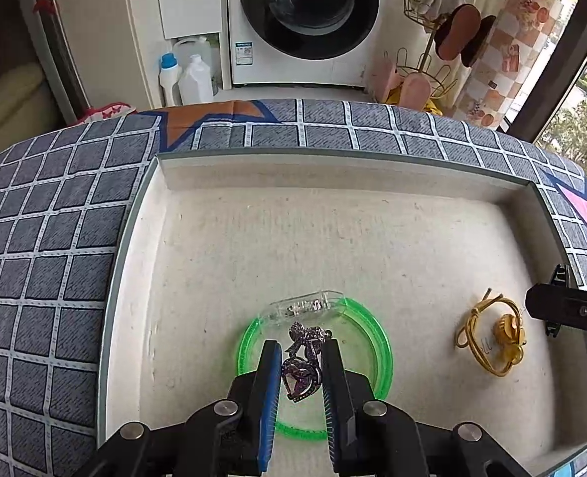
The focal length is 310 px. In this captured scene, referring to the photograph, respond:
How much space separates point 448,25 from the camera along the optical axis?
2.452ft

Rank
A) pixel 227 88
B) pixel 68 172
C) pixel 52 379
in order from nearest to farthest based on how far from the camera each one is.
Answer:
pixel 52 379 → pixel 68 172 → pixel 227 88

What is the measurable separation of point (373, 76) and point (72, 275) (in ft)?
4.346

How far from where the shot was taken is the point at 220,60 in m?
1.123

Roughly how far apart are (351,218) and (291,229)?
0.041m

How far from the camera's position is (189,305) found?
16.5cm

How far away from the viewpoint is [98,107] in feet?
2.752

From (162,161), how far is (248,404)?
0.536ft

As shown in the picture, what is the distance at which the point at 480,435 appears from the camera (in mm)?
56

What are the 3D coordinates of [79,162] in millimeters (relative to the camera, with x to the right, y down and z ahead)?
(-197, -76, 229)

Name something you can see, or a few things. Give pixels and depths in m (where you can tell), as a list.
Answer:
- green bangle (378, 333)
- shallow beige tray (209, 278): 0.175 m
- washing machine (309, 4)
- purple heart pendant (301, 373): 0.120 m
- slipper rack (428, 74)
- gold bracelet (493, 338)

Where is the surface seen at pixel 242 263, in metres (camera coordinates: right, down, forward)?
(-0.030, 0.015, 0.180)

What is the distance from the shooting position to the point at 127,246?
152mm

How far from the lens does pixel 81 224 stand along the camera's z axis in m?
0.194

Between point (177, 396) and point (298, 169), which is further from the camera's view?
point (298, 169)

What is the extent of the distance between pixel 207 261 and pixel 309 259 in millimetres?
62

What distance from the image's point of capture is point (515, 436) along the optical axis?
0.409ft

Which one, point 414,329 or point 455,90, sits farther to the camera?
point 455,90
